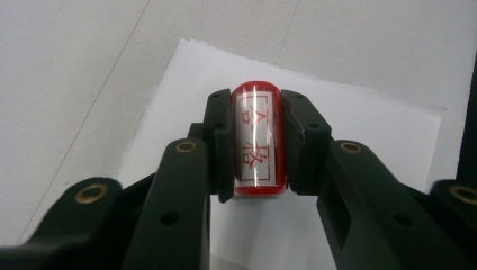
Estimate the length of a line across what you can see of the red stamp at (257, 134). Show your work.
Physical span ~ 4.9 cm
Endpoints: (256, 81), (259, 196)
Span in the image = sqrt((259 - 256)**2 + (196 - 81)**2) = 115 px
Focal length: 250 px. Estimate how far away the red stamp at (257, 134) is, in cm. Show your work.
Distance = focal length * physical span / span in the image = 250 * 4.9 / 115 = 10.7 cm
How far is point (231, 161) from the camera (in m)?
0.09
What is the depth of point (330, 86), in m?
0.14
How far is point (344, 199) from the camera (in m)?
0.07
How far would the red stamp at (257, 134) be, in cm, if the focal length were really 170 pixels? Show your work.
Distance = focal length * physical span / span in the image = 170 * 4.9 / 115 = 7.2 cm
